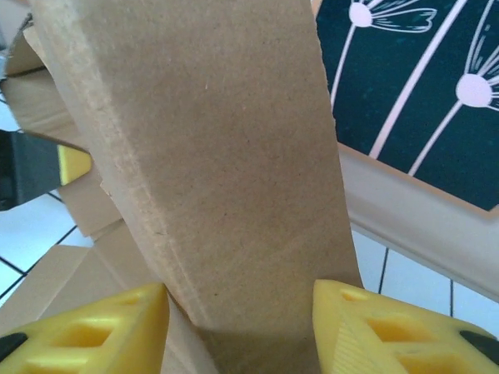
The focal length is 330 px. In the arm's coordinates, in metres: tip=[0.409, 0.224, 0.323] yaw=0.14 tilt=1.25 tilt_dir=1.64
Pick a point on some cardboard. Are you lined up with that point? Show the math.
Cardboard: at (72, 277)
Where the gripper would land, going straight down: (239, 299)
Offset right in the picture ≈ -0.117 m
Offset up in the picture ≈ 0.113 m
Picture right, in the arm's axes = (cos(yaw), sin(yaw)) = (cos(0.14), sin(0.14)) = (0.990, 0.140)
Picture up, in the arm's axes = (-sin(yaw), cos(yaw)) = (-0.140, 0.990)
Move = offset right · picture right + offset up · picture up = -0.117 · (0.990, 0.140) + 0.113 · (-0.140, 0.990) = (-0.132, 0.095) m
Target = tip + move = (0.409, 0.224) + (-0.132, 0.095) = (0.277, 0.319) m
Distance to move = √((-0.132)² + 0.095²) = 0.163 m
Lined up (within 0.02 m)? 0.163 ≥ 0.02, so no
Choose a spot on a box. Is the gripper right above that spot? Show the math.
Box: at (207, 132)
Where the gripper would land, going straight down: (239, 299)
Offset right in the picture ≈ -0.015 m
Offset up in the picture ≈ 0.017 m
Picture right, in the arm's axes = (cos(yaw), sin(yaw)) = (cos(0.14), sin(0.14)) = (0.990, 0.140)
Picture up, in the arm's axes = (-sin(yaw), cos(yaw)) = (-0.140, 0.990)
Move = offset right · picture right + offset up · picture up = -0.015 · (0.990, 0.140) + 0.017 · (-0.140, 0.990) = (-0.017, 0.015) m
Target = tip + move = (0.409, 0.224) + (-0.017, 0.015) = (0.392, 0.239) m
Distance to move = √((-0.017)² + 0.015²) = 0.023 m
Lined up (within 0.02 m)? 0.023 ≥ 0.02, so no
